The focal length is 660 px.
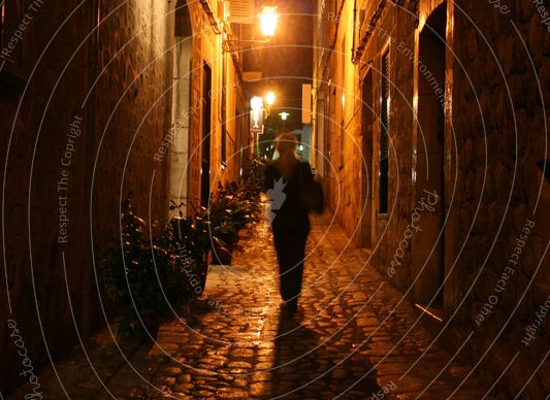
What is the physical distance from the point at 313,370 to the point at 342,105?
11.6 meters

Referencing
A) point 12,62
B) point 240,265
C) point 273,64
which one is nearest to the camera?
point 12,62

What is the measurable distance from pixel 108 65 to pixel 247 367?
297 centimetres

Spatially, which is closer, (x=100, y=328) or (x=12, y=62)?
(x=12, y=62)

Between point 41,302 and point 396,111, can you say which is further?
point 396,111

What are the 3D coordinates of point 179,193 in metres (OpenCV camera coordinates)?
(-1.44, -0.10, 9.92)

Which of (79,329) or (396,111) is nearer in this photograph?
(79,329)

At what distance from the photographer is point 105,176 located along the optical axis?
5856mm

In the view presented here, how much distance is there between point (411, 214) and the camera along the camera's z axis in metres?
6.81

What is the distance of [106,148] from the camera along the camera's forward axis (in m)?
5.87

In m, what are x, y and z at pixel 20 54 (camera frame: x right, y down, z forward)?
(-1.53, -0.87, 3.99)

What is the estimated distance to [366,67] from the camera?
34.6ft

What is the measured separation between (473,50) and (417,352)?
226 centimetres

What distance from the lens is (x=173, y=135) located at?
9654mm

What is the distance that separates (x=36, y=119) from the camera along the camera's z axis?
14.0ft

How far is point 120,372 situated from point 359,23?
8.51 meters

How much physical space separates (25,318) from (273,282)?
4.57 meters

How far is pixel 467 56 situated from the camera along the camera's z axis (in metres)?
4.82

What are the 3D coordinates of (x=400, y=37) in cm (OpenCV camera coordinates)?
(143, -185, 761)

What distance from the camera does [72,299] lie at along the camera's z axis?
16.5 ft

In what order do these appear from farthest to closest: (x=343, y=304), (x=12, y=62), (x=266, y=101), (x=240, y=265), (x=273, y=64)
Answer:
1. (x=273, y=64)
2. (x=266, y=101)
3. (x=240, y=265)
4. (x=343, y=304)
5. (x=12, y=62)

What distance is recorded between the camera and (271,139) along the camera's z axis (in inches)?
1117

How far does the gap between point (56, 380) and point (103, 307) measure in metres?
1.59
